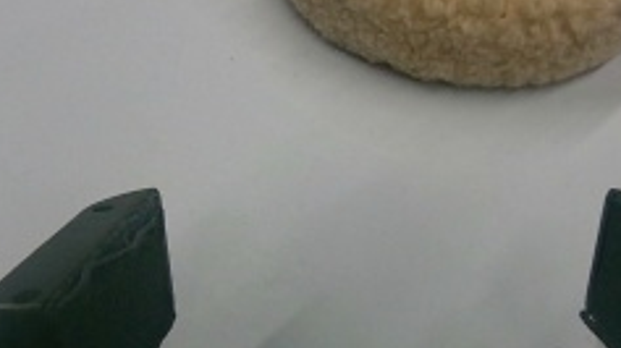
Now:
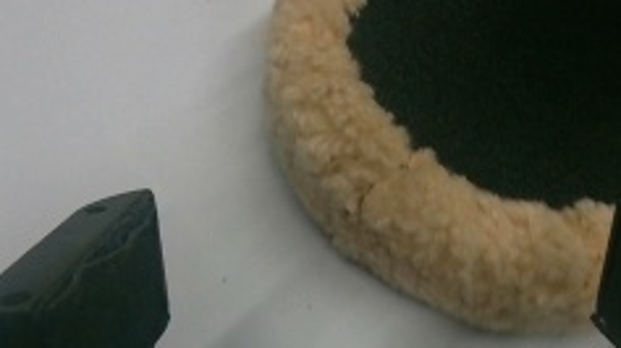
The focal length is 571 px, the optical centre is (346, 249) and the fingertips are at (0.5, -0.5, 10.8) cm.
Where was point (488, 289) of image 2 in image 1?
[424, 26]
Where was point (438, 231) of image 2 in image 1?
out of view
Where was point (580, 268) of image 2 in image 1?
[499, 6]
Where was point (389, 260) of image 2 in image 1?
[352, 21]
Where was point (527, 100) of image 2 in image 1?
out of view
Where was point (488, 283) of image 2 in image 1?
[424, 20]
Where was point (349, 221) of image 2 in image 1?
out of view
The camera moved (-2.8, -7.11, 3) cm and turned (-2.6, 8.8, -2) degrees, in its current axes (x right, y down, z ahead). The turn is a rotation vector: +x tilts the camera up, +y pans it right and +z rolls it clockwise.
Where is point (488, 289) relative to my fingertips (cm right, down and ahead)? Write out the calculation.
Same point in image 1: (424, 26)
Lens distortion: small
Corrected for the turn = (424, 26) rotated by (2.6, -8.8, 2) degrees = (345, -1)
Disparity in y = -1 - 289 = -290 px
Pixels from centre = -1 - 249 = -250 px
Depth = (focal length * move down - pixels from centre * move ahead) / disparity = (571 * (-7.11) - (-250) * 3) / (-290) = (-4059.81 - (-750)) / (-290) = -3309.81 / (-290) = 11.4 cm
Right of the camera = (x - centre x) * depth / focal length = (488 - 346) * 11.4 / 571 = 2.8 cm
Down from the camera = (y - centre y) * depth / focal length = (289 - 249) * 11.4 / 571 = 0.8 cm
Offset = (right, down, depth) - fingertips = (2.8, 0.8, 11.4) - (0.5, -0.5, 10.8) = (2.3, 1.3, 0.6) cm
Would closing now pinch that exact spot? maybe
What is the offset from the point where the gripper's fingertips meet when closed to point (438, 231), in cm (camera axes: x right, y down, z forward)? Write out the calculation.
Same point in image 1: out of view, so can't triangulate
Estimated depth ~ 11.8 cm
Right of the camera = (x - centre x) * depth / focal length = (438 - 346) * 11.8 / 571 = 1.9 cm
Down from the camera = (y - centre y) * depth / focal length = (231 - 249) * 11.8 / 571 = -0.4 cm
Offset = (right, down, depth) - fingertips = (1.9, -0.4, 11.8) - (0.5, -0.5, 10.8) = (1.4, 0.1, 1.0) cm
Would closing now pinch that exact spot? maybe
